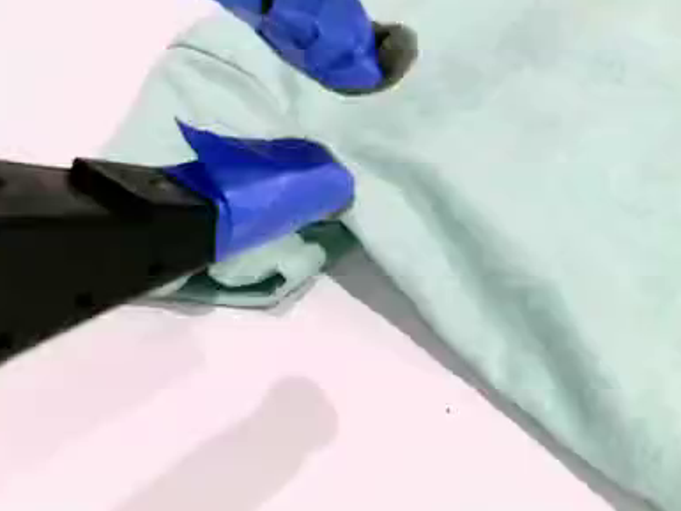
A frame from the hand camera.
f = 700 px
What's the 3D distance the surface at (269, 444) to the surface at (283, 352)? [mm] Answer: 20 millimeters
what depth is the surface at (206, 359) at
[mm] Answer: 136 millimeters
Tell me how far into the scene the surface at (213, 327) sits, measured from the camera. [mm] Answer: 142 millimeters
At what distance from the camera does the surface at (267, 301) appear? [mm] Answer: 142 millimeters
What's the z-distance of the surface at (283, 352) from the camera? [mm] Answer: 134 millimeters
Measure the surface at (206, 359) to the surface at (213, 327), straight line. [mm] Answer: 8 millimeters
